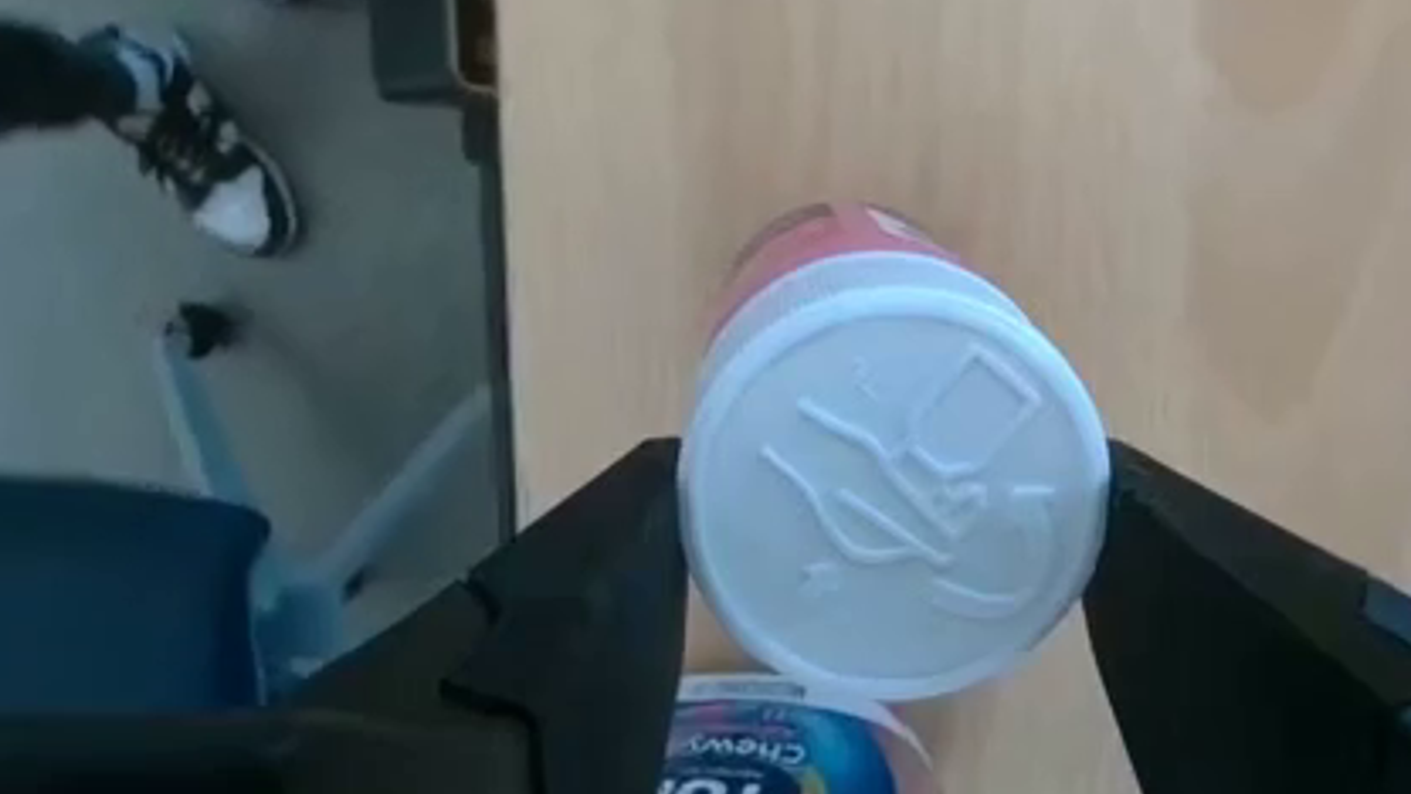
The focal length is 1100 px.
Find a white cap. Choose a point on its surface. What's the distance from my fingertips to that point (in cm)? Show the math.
Where the fingertips would meet: at (898, 482), depth ≈ 10.9 cm
White cap: at (890, 473), depth ≈ 9.6 cm
Ahead = object depth - fingertip depth = 9.6 - 10.9 = -1.3 cm
Right of the fingertips ≈ -0.2 cm
Down from the fingertips ≈ -0.3 cm
Straight-line distance = √(ahead² + right² + down²) = √((-1.3)² + (-0.2)² + (-0.3)²) = 1.3 cm
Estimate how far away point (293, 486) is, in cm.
126.2
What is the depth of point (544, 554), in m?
0.078
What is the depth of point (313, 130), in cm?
121.0
